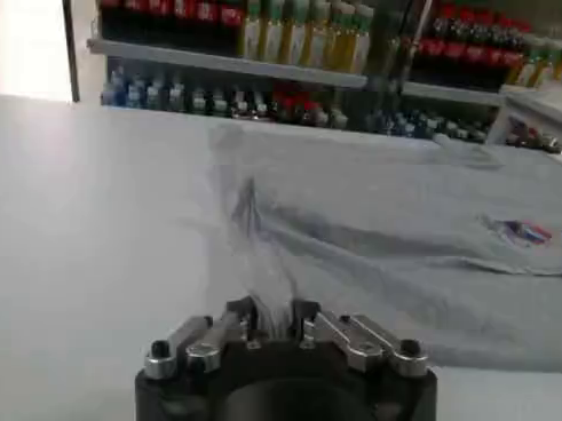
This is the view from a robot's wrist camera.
How far back from the lens is point (x=514, y=61)?
(A) 2.9 m
(B) 6.2 m
(C) 1.4 m
(C)
Say how far the tabletop near (x=158, y=275) is from point (x=514, y=61).
(A) 1.5 m
(B) 0.8 m
(A)
Which is at less depth: point (x=307, y=53) or point (x=88, y=129)?
(A) point (x=307, y=53)
(B) point (x=88, y=129)
(B)
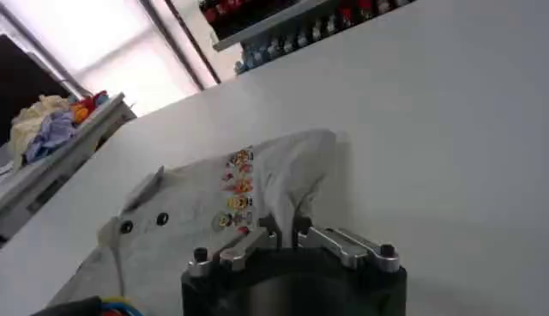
How far back from the lens is the shirt near (x=197, y=215)?
(A) 0.6 m
(B) 0.3 m
(B)
Say how far point (x=153, y=215) is from point (x=122, y=50).
(A) 1.6 m
(B) 2.4 m
(B)
Which is at less depth: point (x=299, y=82) or point (x=389, y=66)?
(A) point (x=299, y=82)
(B) point (x=389, y=66)
(B)
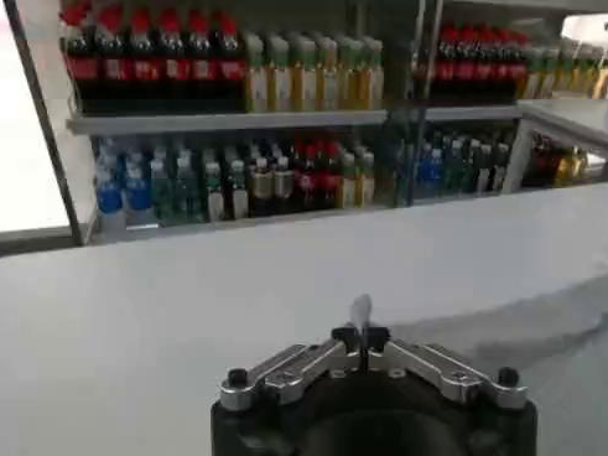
How far back from the lens is point (x=287, y=124)?
(A) 1.2 m
(B) 0.6 m
(A)
Say how far point (x=204, y=241) is from point (x=57, y=385).
(A) 0.2 m
(B) 0.8 m
(C) 0.4 m
(A)
Which is at less depth: point (x=147, y=335) or point (x=204, y=241)?
(A) point (x=204, y=241)
(B) point (x=147, y=335)
(B)
